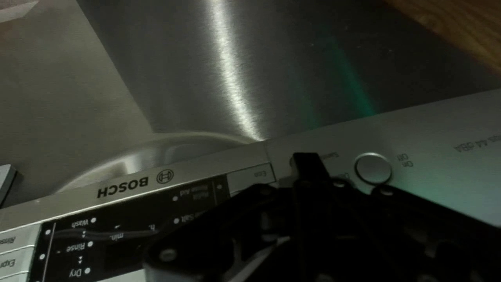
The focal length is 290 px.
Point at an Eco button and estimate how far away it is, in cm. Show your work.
Pixel: (252, 174)
Edges: (228, 185), (272, 170)
Apparent span = sqrt((272 - 228)^2 + (185 - 170)^2) = 46 px
Real span ≈ 2.8 cm
Depth = focal length * real span / apparent span = 290 * 2.8 / 46 = 17.7 cm
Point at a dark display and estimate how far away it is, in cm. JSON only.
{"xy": [128, 235], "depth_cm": 16.7}
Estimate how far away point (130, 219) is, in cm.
17.3
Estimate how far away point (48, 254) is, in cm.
16.7
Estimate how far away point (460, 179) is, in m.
0.159
